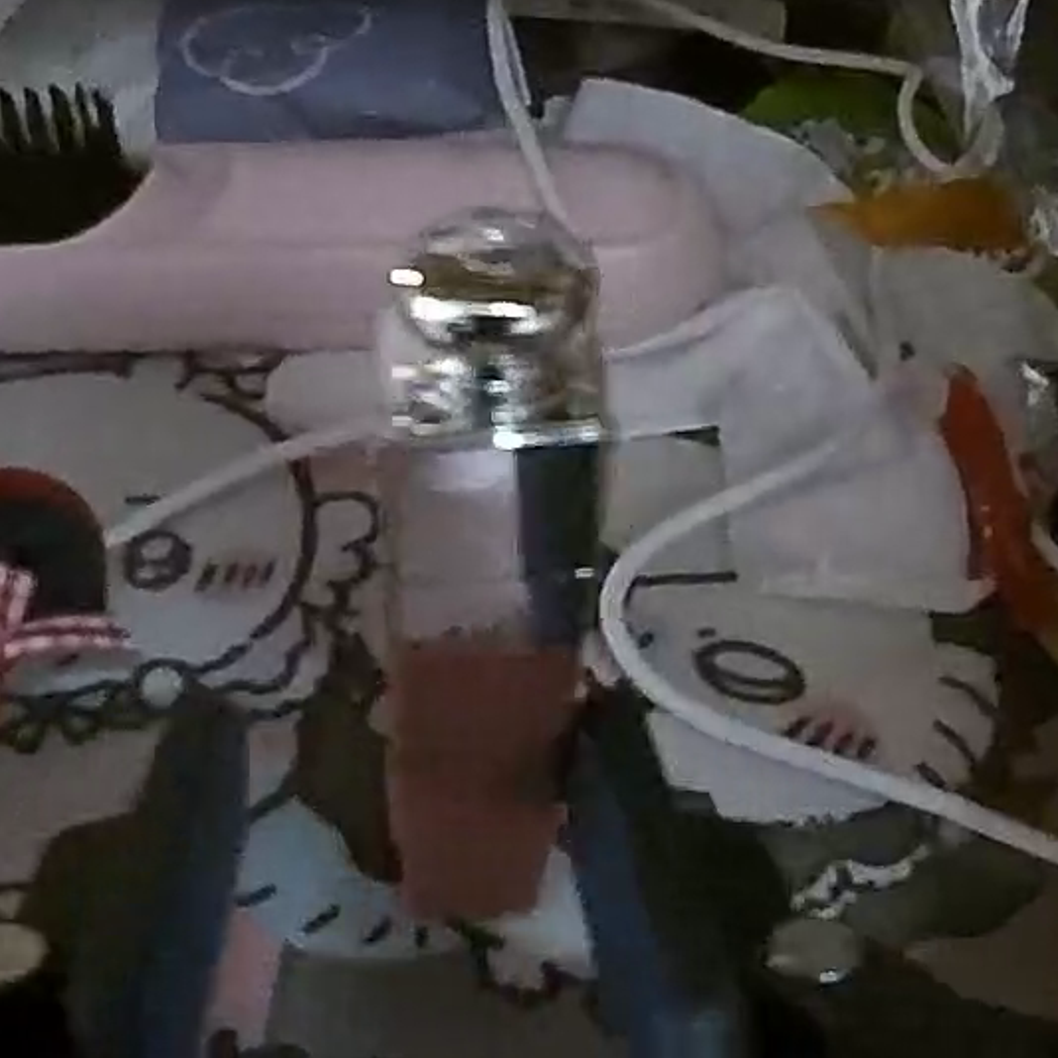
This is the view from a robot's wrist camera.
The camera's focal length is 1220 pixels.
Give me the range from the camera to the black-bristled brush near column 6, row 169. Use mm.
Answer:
202 mm.
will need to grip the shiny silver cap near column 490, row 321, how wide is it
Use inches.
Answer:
0.6 in.
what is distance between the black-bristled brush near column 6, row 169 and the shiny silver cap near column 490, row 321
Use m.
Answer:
0.144 m.
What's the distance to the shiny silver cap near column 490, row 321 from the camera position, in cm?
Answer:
8.5 cm.
